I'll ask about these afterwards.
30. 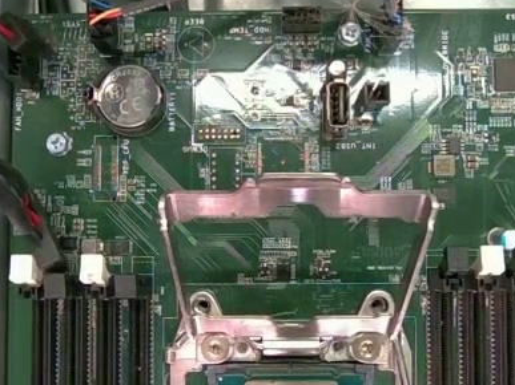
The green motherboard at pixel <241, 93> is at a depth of 0.17 m.
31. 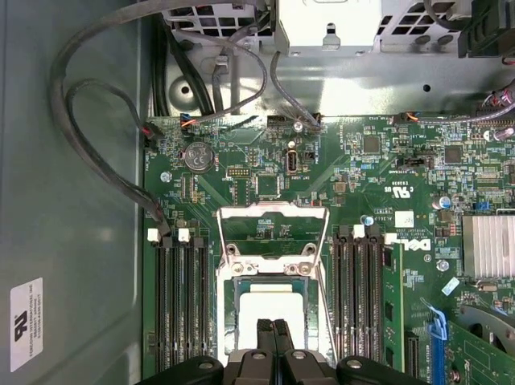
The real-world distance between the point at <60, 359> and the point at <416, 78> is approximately 0.28 m.
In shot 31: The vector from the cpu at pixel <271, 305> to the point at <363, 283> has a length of 0.06 m.
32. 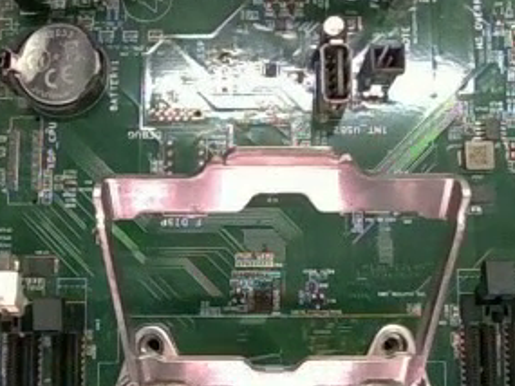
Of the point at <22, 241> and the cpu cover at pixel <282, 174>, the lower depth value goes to the cpu cover at pixel <282, 174>.
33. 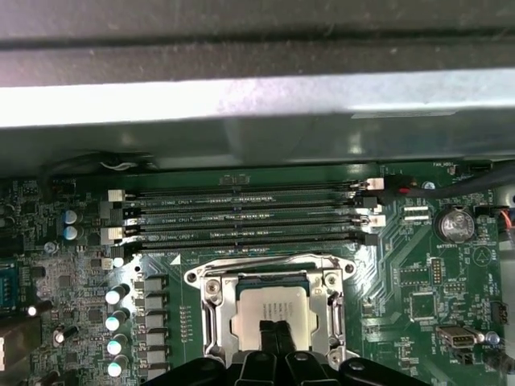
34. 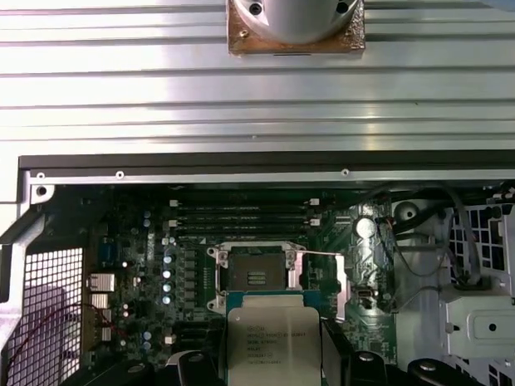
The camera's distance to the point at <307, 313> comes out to 0.14 m.
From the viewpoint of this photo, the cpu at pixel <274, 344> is 0.14 m away.
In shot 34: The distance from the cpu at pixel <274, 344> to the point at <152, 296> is 0.23 m.
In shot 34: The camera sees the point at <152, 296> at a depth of 0.34 m.
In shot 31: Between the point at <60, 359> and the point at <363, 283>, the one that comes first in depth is the point at <60, 359>.
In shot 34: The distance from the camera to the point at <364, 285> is 0.34 m.
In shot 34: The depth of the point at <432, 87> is 0.38 m.
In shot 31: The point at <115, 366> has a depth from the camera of 0.19 m.
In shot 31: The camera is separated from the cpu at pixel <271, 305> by 0.21 m.
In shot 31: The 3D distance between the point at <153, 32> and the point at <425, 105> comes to 0.22 m.
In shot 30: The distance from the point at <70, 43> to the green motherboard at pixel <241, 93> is 0.06 m.
